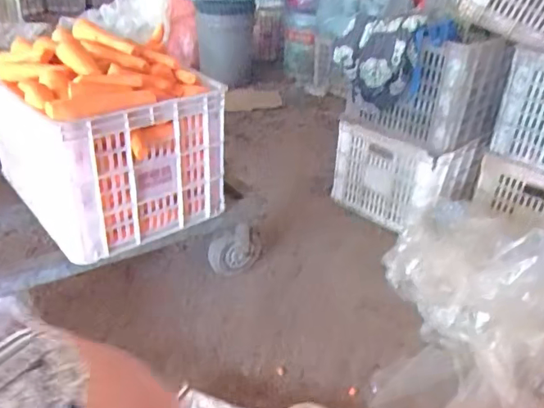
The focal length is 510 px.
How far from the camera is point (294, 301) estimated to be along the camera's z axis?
1.28m

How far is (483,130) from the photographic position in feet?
4.46

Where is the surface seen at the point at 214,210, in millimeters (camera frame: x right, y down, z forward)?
(-126, 14, 1112)

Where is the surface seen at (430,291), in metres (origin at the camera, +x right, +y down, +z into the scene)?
(0.359, 0.196, 1.152)

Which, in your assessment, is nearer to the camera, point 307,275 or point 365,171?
point 307,275

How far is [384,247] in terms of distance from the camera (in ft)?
4.43

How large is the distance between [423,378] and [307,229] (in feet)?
1.86

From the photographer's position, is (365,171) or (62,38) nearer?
(62,38)

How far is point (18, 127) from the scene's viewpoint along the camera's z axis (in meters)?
0.96

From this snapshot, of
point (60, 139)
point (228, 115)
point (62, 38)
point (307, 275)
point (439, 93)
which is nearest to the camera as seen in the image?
point (60, 139)

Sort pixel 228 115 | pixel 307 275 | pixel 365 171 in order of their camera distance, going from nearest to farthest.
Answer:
pixel 307 275, pixel 365 171, pixel 228 115

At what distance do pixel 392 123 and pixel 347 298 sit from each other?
47.9 cm

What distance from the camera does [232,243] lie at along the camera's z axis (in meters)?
1.19

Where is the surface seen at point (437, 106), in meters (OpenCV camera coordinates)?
(0.406, -0.238, 1.225)

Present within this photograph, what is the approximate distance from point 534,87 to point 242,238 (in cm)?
75.4

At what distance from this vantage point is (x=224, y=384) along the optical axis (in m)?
1.01

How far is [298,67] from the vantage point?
2643 mm

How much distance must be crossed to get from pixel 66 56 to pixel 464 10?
0.92 m

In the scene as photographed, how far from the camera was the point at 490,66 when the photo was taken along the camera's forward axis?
1.23 metres

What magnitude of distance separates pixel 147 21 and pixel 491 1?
1.78 m

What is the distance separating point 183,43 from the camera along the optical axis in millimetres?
2339

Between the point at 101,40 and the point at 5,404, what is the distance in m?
0.94

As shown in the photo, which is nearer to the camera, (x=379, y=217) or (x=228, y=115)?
(x=379, y=217)
